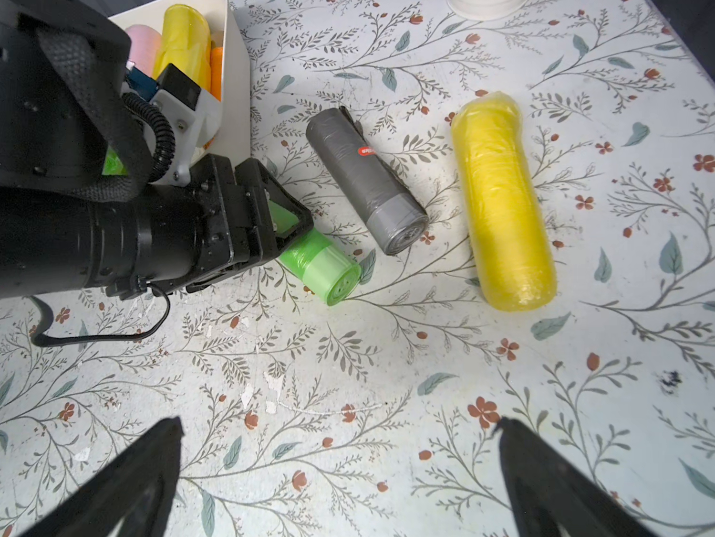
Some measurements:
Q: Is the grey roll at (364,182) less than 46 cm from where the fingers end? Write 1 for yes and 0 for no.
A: 1
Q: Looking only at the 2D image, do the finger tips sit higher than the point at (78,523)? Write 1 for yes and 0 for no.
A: 1
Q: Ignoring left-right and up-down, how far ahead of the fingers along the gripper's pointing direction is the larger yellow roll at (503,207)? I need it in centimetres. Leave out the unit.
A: 16.4
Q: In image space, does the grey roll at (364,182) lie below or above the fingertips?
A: above
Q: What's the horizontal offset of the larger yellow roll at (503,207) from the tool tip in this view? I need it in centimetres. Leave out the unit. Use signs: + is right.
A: +11.7
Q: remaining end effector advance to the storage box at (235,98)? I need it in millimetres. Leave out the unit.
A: 305
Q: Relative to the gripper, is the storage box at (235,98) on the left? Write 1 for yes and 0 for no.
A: 1
